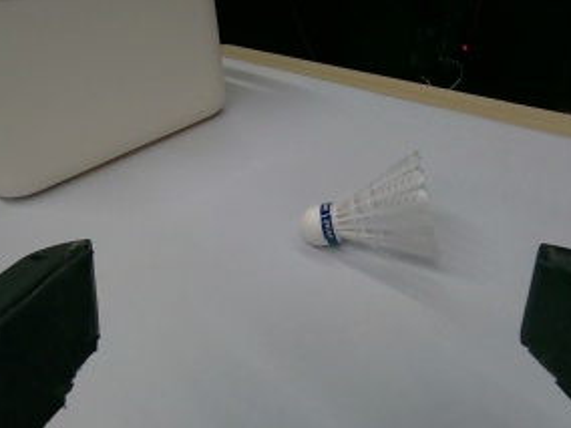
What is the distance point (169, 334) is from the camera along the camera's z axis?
22.7 cm

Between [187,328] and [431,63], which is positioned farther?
[431,63]

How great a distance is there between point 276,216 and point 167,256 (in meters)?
0.079

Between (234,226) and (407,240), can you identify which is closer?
(407,240)

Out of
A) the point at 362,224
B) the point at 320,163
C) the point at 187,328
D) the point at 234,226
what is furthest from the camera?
the point at 320,163

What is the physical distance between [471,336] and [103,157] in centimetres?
31.5

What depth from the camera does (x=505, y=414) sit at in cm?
17.9

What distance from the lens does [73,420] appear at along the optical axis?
19.1cm

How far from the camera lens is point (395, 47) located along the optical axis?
141.7 centimetres

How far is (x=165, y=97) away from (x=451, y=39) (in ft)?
4.463

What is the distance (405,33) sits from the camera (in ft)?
4.519

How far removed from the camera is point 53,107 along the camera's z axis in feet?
1.074

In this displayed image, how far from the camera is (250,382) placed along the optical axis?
0.200 meters

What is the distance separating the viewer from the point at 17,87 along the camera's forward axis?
1.001 feet

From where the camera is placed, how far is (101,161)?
1.235ft

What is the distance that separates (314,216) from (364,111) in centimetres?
20.3

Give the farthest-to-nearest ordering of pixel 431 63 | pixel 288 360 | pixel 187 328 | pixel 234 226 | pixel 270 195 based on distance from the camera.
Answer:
pixel 431 63
pixel 270 195
pixel 234 226
pixel 187 328
pixel 288 360

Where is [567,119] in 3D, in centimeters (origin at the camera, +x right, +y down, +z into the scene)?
(26.3, -8.8, 42.0)

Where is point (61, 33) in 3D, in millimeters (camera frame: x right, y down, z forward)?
(-163, -131, 310)

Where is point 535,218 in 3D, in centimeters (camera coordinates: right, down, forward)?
(15.7, 0.3, 28.1)

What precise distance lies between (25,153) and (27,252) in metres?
0.083

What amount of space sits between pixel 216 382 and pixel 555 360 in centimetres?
15.5

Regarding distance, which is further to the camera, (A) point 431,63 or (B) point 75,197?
(A) point 431,63
